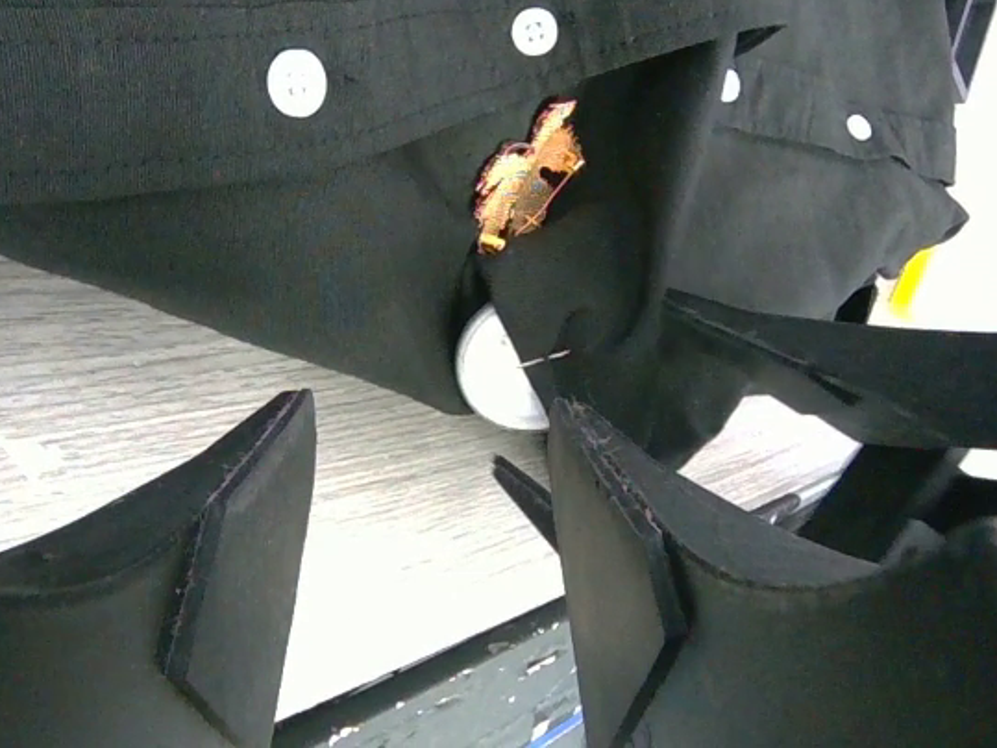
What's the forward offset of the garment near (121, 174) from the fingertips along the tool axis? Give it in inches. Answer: 0.7 inches.
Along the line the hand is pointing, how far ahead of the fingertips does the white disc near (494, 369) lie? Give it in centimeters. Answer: 4.3 centimeters.
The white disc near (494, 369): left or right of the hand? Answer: Right.
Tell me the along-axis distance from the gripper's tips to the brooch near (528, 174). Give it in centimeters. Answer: 8.3 centimeters.
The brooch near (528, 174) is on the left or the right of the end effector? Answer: Right.
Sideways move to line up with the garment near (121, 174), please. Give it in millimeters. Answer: 49 millimeters left.
